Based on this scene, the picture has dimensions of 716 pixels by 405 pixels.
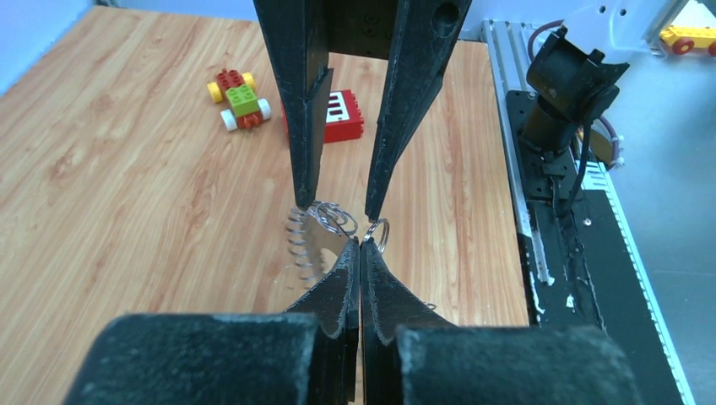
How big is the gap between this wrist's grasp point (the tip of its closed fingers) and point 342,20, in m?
0.095

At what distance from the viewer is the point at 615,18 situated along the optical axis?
1.101ft

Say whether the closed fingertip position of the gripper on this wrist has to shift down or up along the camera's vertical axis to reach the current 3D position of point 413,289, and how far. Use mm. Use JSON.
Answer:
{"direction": "down", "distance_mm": 69}

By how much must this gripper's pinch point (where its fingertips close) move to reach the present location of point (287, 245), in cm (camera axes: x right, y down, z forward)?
(-8.2, 2.6, 24.7)

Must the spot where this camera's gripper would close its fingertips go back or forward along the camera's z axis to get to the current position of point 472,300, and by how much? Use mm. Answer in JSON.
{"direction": "forward", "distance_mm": 222}

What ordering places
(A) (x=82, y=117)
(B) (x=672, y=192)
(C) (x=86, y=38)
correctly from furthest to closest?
(C) (x=86, y=38)
(A) (x=82, y=117)
(B) (x=672, y=192)

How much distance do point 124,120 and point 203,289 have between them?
291 mm

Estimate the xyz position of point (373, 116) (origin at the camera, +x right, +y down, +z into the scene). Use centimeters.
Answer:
(1.3, -12.8, 52.0)

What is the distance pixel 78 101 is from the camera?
0.511 meters

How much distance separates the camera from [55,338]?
333 millimetres

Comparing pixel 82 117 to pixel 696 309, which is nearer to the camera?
pixel 696 309

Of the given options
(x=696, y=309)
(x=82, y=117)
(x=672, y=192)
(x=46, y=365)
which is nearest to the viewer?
(x=46, y=365)

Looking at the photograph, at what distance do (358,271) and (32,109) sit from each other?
619 millimetres

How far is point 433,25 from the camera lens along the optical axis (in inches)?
4.44

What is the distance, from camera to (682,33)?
2.045 feet

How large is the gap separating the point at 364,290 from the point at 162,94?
55.2 centimetres

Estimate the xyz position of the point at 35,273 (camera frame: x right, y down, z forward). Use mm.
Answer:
(-335, 69, 367)

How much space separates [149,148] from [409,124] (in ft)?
1.469

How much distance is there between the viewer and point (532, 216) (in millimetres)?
437

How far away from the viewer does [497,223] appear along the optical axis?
0.426 metres

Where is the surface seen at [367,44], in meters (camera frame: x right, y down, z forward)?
(0.001, -0.073, 0.163)

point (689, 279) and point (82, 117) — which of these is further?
point (82, 117)

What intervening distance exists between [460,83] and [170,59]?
0.460 meters

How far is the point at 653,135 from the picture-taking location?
0.519 metres

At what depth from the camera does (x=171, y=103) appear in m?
0.516

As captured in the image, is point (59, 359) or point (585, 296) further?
point (585, 296)

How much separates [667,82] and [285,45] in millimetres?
722
